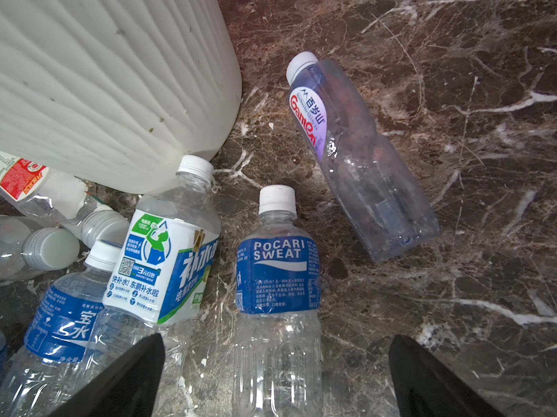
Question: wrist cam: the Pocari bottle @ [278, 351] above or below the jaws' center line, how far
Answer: A correction of 5.0 centimeters down.

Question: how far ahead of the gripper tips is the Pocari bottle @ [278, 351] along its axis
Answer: About 3.4 centimeters.

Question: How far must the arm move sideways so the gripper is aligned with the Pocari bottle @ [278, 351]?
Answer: I'd say 0.4 centimeters to the right.

